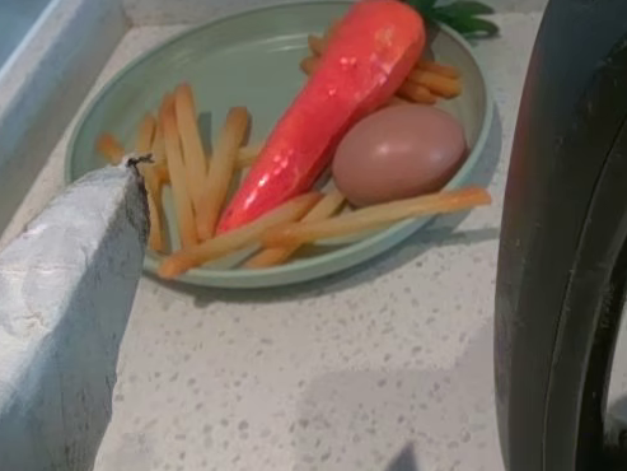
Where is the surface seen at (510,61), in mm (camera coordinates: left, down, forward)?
(-106, -92, 431)

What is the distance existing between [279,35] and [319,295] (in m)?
0.18

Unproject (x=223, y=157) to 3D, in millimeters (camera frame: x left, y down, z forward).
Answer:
(41, -36, 390)

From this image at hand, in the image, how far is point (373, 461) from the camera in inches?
11.30

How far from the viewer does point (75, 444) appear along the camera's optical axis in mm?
103

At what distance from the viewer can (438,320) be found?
323 millimetres

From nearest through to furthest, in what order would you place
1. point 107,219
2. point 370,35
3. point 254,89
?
point 107,219 → point 370,35 → point 254,89

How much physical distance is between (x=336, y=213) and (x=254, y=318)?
0.194 ft

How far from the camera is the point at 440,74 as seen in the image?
0.41 m

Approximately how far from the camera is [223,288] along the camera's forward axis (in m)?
0.36

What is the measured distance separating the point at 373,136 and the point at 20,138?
0.612 ft

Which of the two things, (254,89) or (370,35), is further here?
(254,89)

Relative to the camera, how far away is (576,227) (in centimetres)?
11.4

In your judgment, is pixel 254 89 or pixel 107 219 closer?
pixel 107 219

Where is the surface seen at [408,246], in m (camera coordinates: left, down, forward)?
(-0.042, 0.005, 0.353)

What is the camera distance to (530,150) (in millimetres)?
119

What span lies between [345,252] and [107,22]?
0.861 feet

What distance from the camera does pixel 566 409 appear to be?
5.41 inches

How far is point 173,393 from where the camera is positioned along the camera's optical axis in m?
0.32

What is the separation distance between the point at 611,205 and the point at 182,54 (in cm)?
37.2

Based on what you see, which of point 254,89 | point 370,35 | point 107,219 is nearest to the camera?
point 107,219

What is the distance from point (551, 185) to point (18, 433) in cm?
7.3
